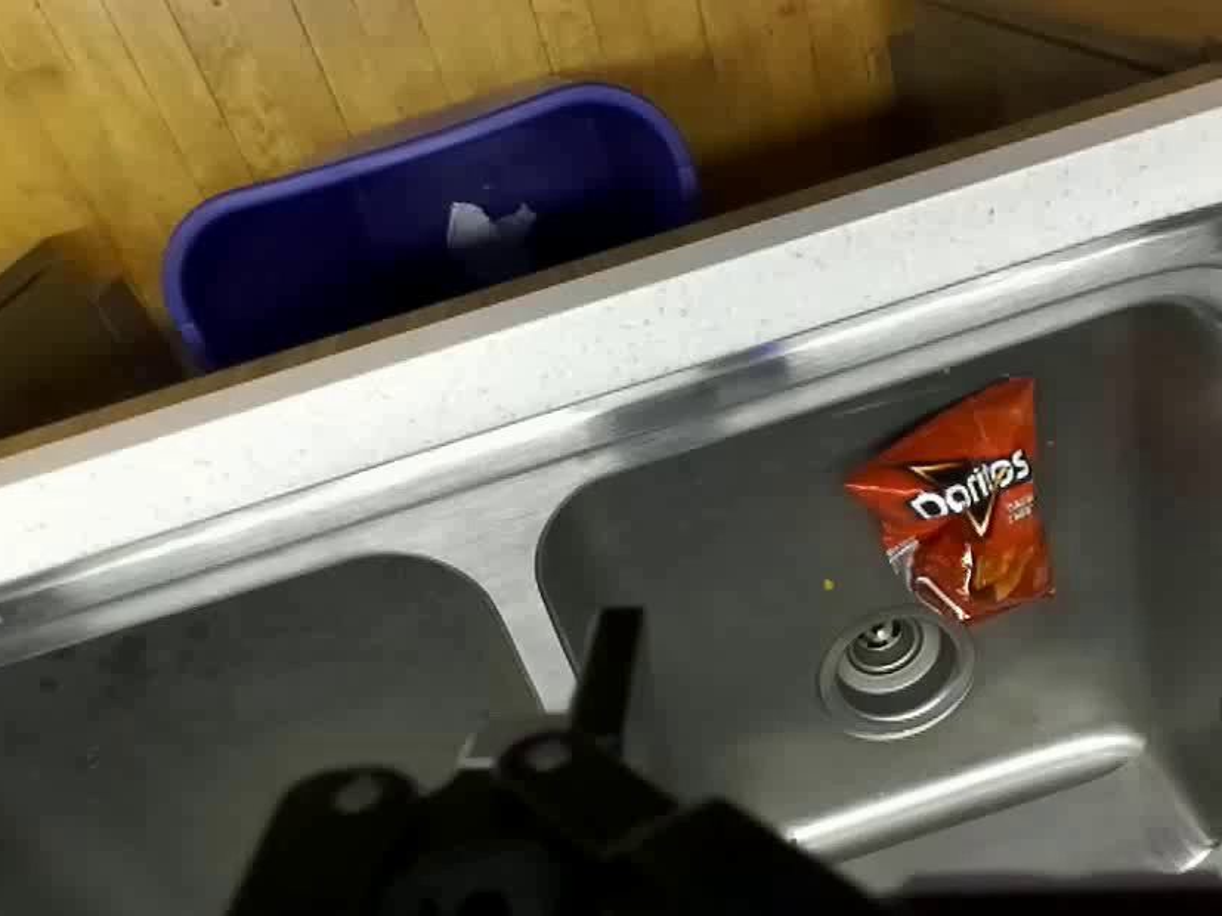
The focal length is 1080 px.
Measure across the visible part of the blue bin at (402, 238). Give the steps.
Real size ≈ 38.1 cm
Edge pixels: (165, 298), (680, 137)
Apparent size = √((680 − 165)² + (298 − 137)²) = 540 px
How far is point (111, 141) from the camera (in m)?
1.161
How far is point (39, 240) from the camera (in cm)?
119.6
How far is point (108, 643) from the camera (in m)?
0.633
